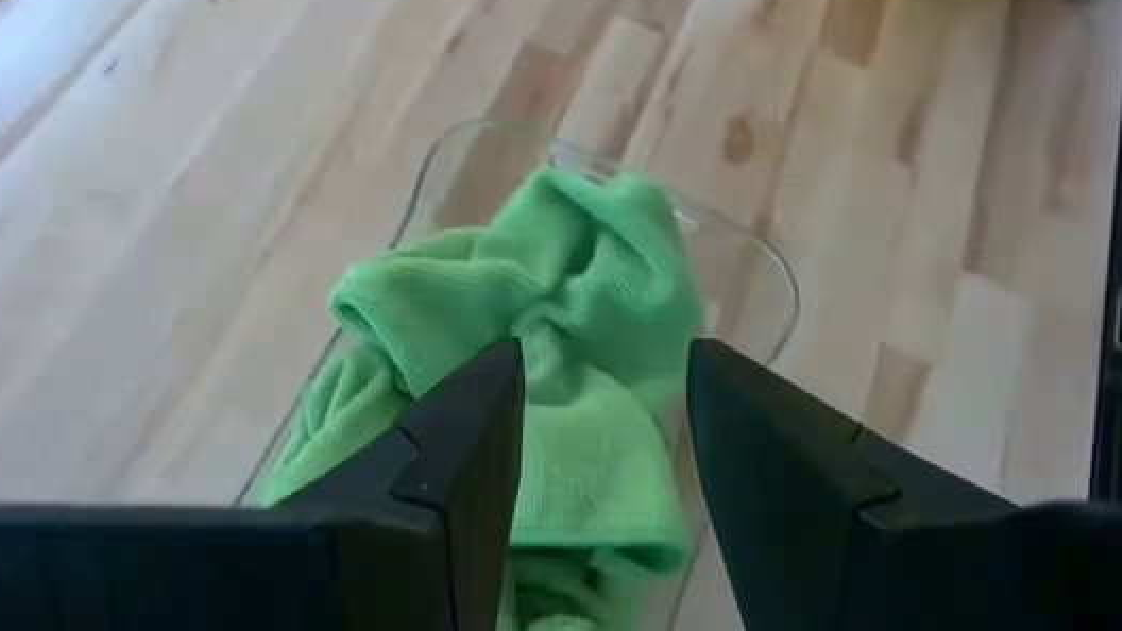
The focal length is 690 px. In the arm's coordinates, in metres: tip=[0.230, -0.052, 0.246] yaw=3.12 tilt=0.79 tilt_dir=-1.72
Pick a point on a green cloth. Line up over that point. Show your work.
Green cloth: at (568, 279)
Spot straight below the gripper: (505, 506)
Error right in the image ≈ 0.017 m
Error up in the image ≈ 0.084 m
Image right, in the arm's axes = (cos(yaw), sin(yaw)) = (cos(3.12), sin(3.12)) = (-1.000, 0.022)
Image up, in the arm's axes = (-sin(yaw), cos(yaw)) = (-0.022, -1.000)
Move = error right × image right + error up × image up = 0.017 × (-1.000, 0.022) + 0.084 × (-0.022, -1.000) = (-0.019, -0.084) m
Goal = tip + move = (0.230, -0.052) + (-0.019, -0.084) = (0.211, -0.136) m
Length of the move = √((-0.019)² + (-0.084)²) = 0.086 m
Lined up before the move (within 0.02 m)? 0.086 ≥ 0.02, so no
